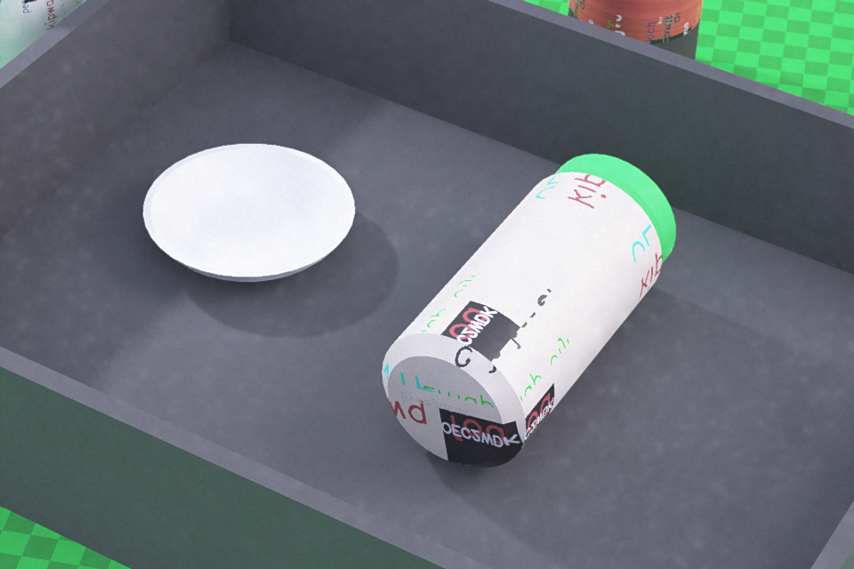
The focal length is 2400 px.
the jar @ (529,311) width (real)	2.4 inches.
lens-to-jar @ (529,311) distance	35.1 inches.
the bowl @ (248,212) distance to camera	40.1 inches.
